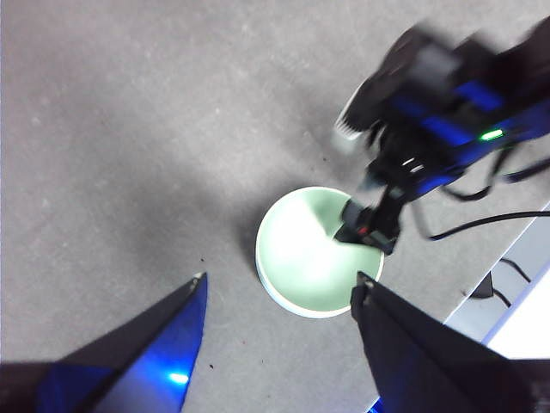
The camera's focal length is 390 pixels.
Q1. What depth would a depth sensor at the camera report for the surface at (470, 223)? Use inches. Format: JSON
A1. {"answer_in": 21.1}

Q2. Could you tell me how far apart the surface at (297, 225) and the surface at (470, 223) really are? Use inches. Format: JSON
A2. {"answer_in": 9.5}

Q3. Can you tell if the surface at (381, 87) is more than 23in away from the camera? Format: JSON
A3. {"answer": false}

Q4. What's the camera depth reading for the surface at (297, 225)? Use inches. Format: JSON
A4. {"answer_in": 19.5}

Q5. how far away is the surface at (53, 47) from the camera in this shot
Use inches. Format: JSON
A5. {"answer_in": 23.1}

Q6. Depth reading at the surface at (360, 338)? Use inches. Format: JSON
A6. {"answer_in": 18.4}

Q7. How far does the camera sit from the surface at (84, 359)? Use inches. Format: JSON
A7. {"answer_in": 3.1}

